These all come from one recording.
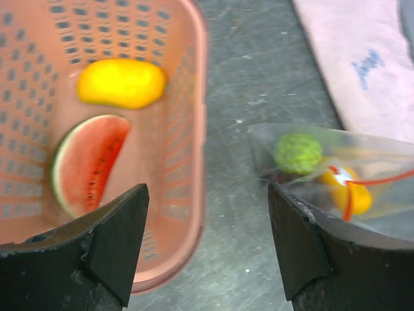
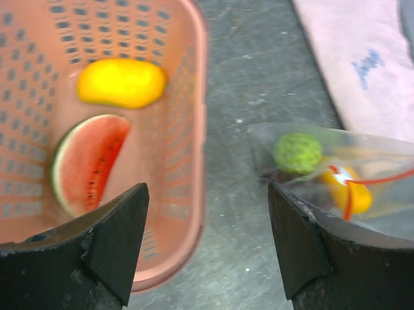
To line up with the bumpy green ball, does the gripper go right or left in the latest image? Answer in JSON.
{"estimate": "right"}
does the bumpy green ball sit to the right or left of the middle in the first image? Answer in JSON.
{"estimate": "right"}
